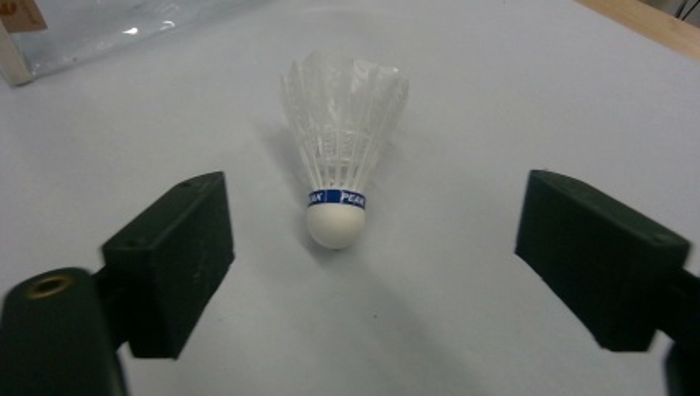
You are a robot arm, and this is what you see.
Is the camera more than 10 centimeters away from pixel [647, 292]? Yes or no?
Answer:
no
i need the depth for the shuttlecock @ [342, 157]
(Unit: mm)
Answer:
170 millimeters
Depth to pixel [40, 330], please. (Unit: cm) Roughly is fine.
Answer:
5 centimeters
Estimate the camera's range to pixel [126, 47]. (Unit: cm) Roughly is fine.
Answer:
23 centimeters
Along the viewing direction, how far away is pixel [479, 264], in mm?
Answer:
169 millimeters
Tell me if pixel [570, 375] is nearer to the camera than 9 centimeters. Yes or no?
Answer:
no
